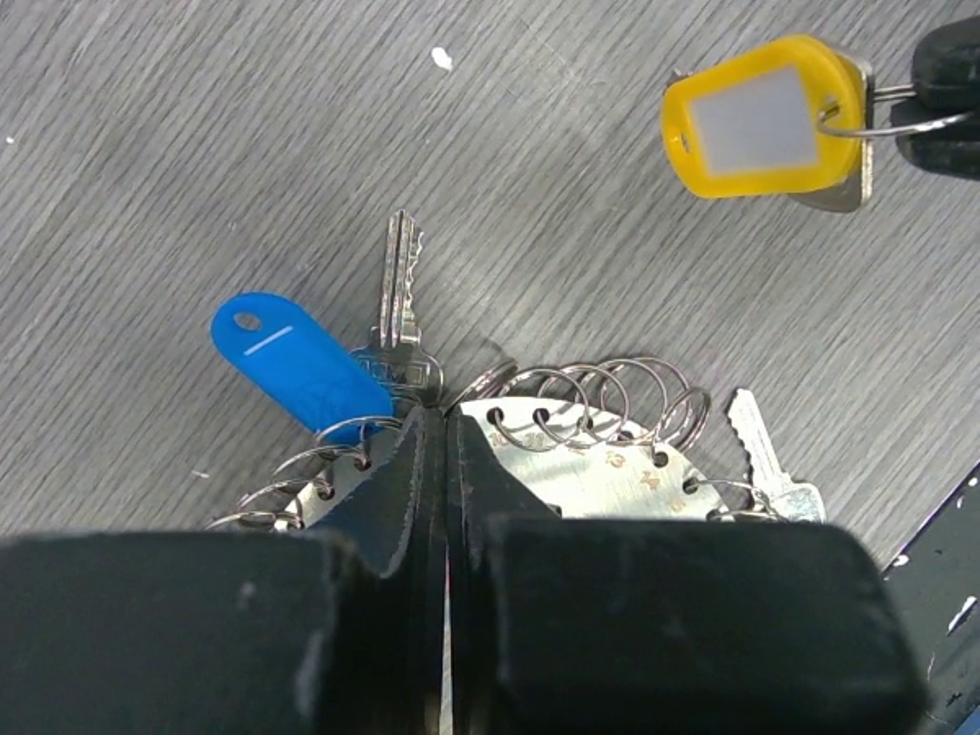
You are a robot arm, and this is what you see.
<question>Determine the axial distance between the fingertips and the yellow-tagged key at (739, 121). [centimeters]</question>
<answer>1.4 cm.</answer>
<question>What distance along the pointing axis separates the jaws from the blue-tagged key at (263, 334) in centimeters?</question>
<answer>It's 0.7 cm.</answer>
<question>Give the depth of the bare key at (792, 498) relative to the camera. [centimeters]</question>
<answer>Depth: 17.8 cm.</answer>
<question>How far sideways must you move the gripper to be aligned with the blue-tagged key at (263, 334) in centimeters?</question>
<answer>3.8 cm left to line up with the blue-tagged key at (263, 334).</answer>
